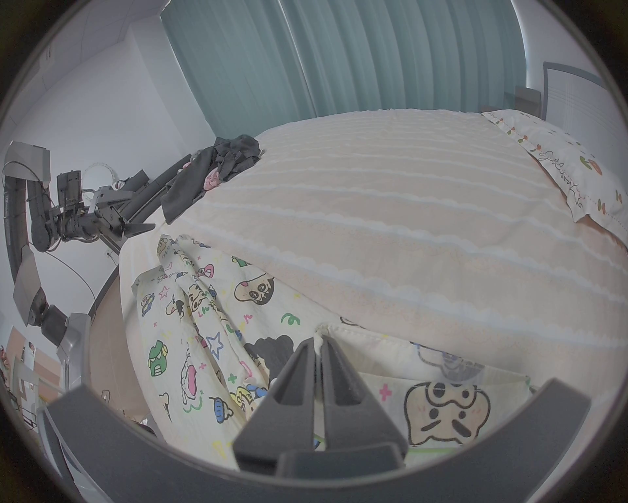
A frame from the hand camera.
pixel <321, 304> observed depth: 6.4 inches
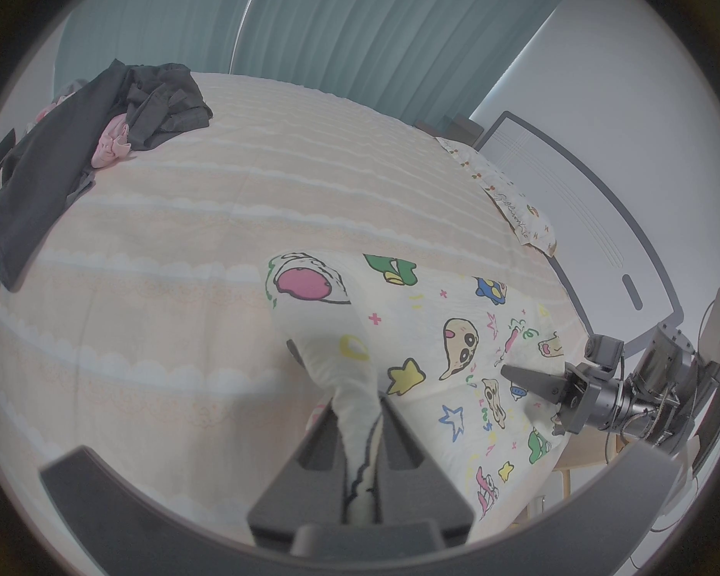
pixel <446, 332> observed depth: 4.8 inches
